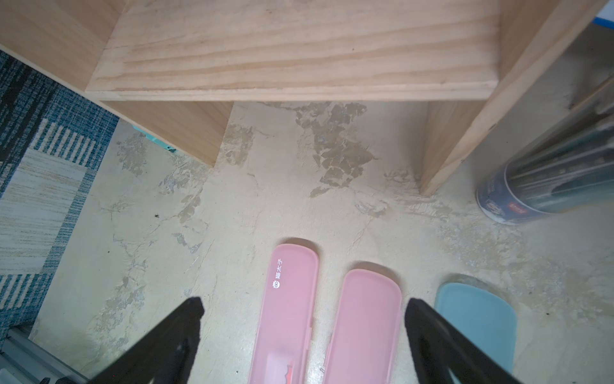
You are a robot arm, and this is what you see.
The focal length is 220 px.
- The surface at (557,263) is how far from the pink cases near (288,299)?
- 0.328 m
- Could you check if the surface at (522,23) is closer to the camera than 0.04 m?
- no
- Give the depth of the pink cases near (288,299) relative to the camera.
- 0.309 m
